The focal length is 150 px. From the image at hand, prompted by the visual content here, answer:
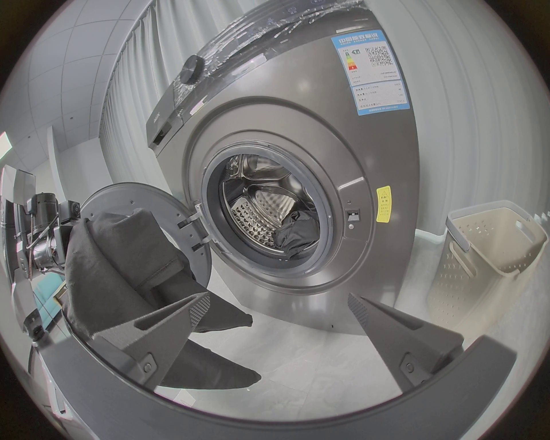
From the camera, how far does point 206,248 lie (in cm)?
41.1

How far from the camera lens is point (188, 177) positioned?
0.35 m

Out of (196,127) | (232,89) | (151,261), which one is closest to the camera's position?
(151,261)

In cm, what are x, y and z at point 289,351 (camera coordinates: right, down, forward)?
(4.8, 46.6, 41.8)

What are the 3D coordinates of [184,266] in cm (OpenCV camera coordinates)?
(-13.6, 7.1, 19.7)

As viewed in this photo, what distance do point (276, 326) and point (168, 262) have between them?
534mm

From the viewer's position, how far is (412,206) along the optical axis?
0.16 metres

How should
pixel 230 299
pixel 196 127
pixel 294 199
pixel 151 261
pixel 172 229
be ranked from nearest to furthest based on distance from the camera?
pixel 151 261
pixel 196 127
pixel 172 229
pixel 294 199
pixel 230 299

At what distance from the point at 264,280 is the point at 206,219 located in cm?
24.2

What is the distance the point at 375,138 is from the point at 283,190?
43.8cm

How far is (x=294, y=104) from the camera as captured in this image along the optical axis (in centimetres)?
16.9

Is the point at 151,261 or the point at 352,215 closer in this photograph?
the point at 151,261

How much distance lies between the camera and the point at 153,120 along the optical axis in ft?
0.95

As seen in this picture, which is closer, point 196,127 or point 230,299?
point 196,127

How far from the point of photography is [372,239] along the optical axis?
21.5 centimetres

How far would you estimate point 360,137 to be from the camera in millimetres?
156

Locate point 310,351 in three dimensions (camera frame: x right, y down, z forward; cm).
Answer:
(12.1, 45.2, 39.5)

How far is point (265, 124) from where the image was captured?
0.20m

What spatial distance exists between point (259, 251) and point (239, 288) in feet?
0.68

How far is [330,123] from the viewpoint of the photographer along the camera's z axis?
164 millimetres

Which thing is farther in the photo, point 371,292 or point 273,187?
point 273,187

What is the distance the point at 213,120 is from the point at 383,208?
32.0 centimetres

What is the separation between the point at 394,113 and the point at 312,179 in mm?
143
